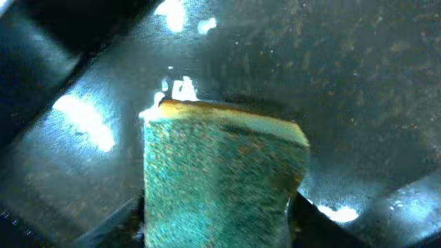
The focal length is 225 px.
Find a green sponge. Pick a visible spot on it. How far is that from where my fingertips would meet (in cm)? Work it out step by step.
Where the fingertips would meet: at (218, 203), depth ≈ 9.5 cm
Green sponge: at (220, 173), depth ≈ 7.7 cm
Ahead = object depth − fingertip depth = 7.7 − 9.5 = -1.8 cm
Right of the fingertips ≈ 0.1 cm
Down from the fingertips ≈ -1.7 cm
Distance = √(ahead² + right² + down²) = √((-1.8)² + 0.1² + (-1.7)²) = 2.5 cm
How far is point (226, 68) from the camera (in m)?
0.093
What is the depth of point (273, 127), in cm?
7.9
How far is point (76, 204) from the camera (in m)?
0.114
